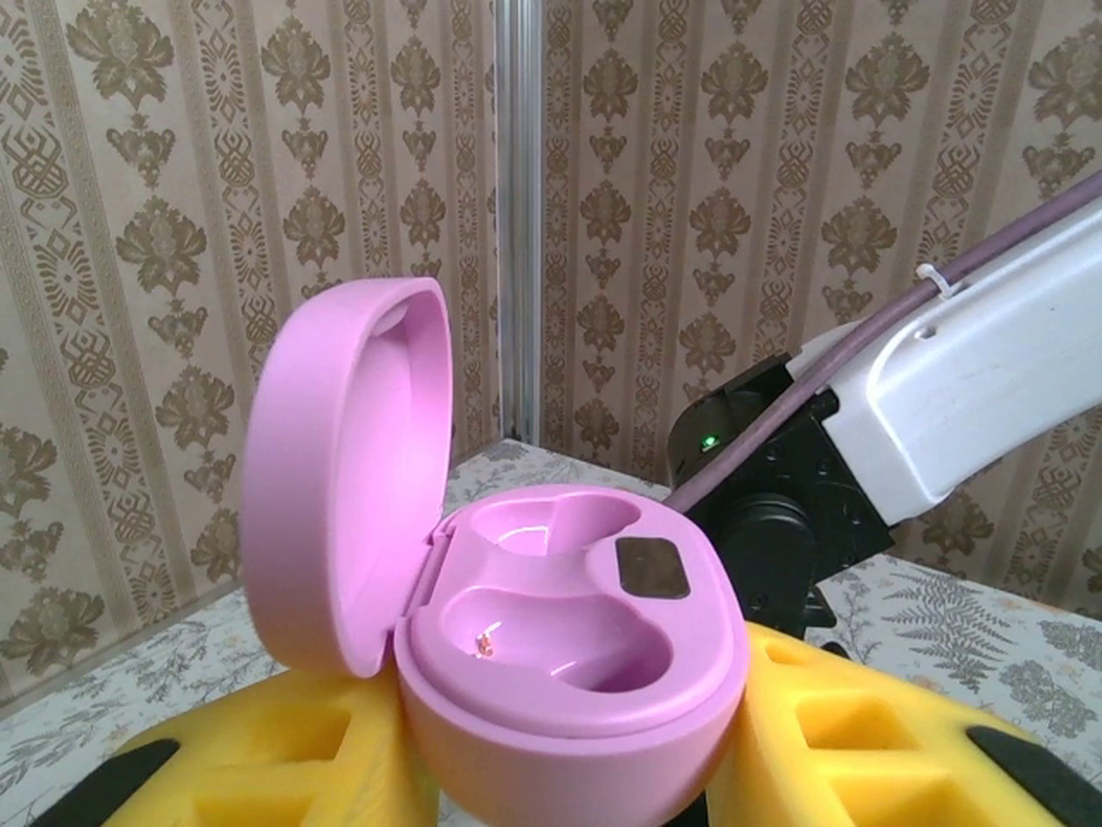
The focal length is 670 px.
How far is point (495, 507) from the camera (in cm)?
10.3
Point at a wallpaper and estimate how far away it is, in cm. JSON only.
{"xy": [760, 164], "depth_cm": 67.1}
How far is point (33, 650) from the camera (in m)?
0.503
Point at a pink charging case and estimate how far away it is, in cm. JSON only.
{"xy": [560, 621], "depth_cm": 7.9}
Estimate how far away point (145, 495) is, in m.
0.549
